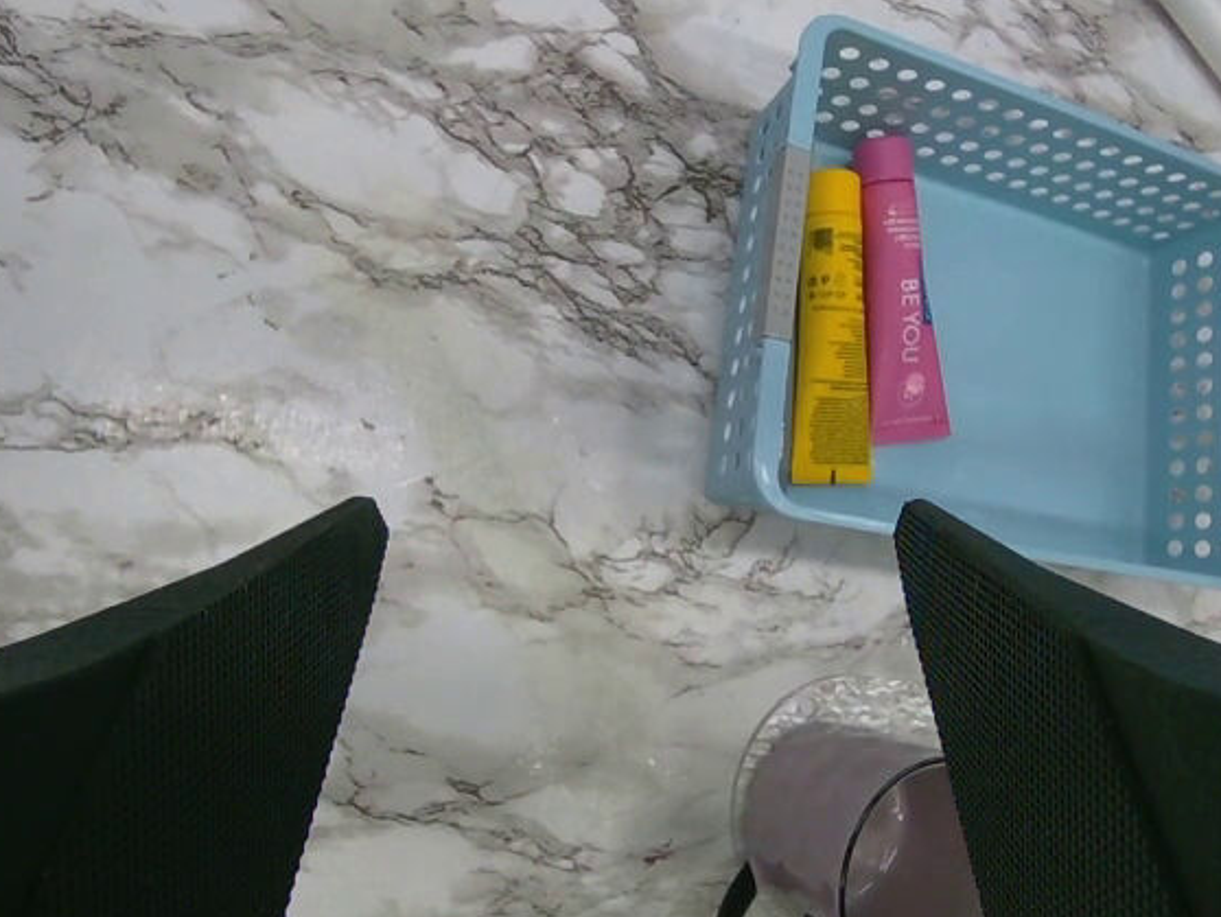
- Before I do anything, I need to know how wide the pink toothpaste tube at pixel 904,362 is. Give it in cm.
- 3.0 cm
- Next: the yellow toothpaste at pixel 832,355 or the basket at pixel 1095,257, which is closer to the camera?
- the yellow toothpaste
- How long would the pink toothpaste tube at pixel 904,362 be if I held it up to a ruler? Give it in cm.
- 15.0 cm
